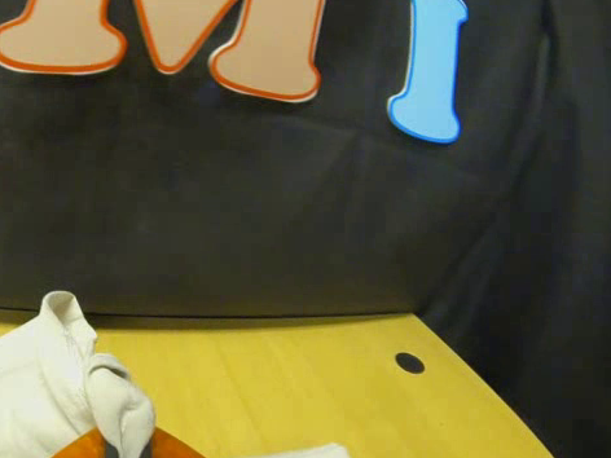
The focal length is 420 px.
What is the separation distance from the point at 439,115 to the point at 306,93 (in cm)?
21.2

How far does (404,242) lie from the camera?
23.76 inches

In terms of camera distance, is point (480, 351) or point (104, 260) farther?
point (480, 351)

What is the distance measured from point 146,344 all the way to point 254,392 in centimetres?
14.2

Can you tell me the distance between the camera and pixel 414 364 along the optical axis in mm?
611

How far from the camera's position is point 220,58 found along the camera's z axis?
1.125ft

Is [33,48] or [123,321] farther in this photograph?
[123,321]

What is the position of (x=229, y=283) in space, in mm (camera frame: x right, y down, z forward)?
(-91, 76, 497)

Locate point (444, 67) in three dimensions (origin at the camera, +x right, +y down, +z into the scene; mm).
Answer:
(204, -229, 490)

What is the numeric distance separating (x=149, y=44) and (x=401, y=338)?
0.605 metres

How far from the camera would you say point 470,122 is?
55.6cm

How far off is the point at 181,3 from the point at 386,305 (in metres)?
0.571

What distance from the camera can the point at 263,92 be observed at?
15.14 inches

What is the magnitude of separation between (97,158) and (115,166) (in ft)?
0.064

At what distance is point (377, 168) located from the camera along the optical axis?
507 mm

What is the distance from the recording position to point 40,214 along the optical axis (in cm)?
32.9

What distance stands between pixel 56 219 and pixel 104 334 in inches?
6.98

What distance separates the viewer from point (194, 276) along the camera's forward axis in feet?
1.525

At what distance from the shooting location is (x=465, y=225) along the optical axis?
66.8cm

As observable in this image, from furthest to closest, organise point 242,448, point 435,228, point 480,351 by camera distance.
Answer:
point 480,351 > point 435,228 > point 242,448

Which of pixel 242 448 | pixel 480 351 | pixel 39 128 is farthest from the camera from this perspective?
pixel 480 351

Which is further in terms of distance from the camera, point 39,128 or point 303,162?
point 303,162

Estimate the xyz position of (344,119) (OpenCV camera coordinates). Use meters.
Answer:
(0.051, -0.135, 0.452)
